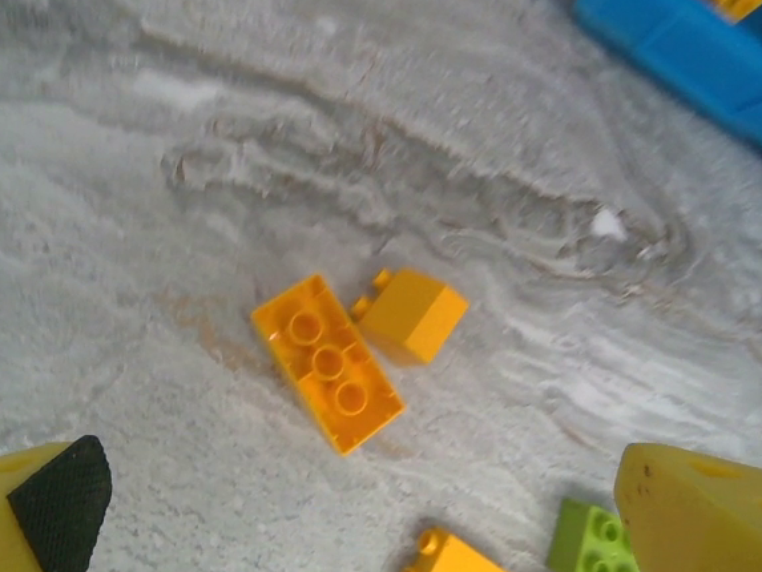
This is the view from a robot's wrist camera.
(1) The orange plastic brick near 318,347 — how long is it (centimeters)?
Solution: 6.4 cm or so.
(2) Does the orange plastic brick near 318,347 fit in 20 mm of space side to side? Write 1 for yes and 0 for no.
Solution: 0
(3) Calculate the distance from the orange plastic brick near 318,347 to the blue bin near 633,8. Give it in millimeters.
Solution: Straight line: 231 mm.
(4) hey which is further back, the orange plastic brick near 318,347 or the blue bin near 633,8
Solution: The blue bin sits farther back.
